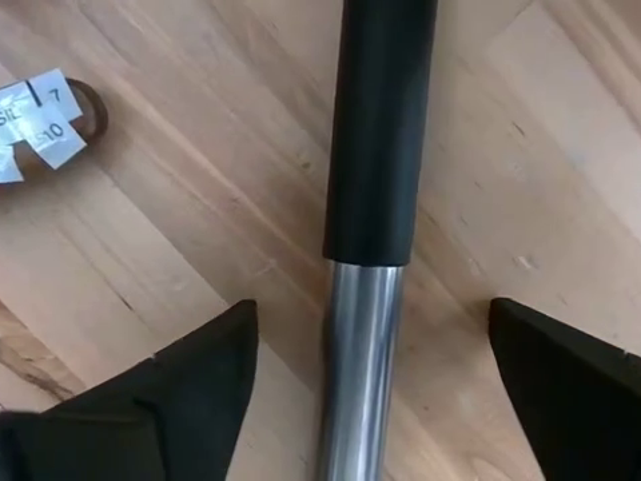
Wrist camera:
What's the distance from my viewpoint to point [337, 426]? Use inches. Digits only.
4
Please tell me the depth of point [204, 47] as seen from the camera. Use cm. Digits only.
10
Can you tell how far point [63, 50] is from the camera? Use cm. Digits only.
10
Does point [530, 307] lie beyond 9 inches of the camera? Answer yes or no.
no
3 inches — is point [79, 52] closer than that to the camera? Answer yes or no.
no
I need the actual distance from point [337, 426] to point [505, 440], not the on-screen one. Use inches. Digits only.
2
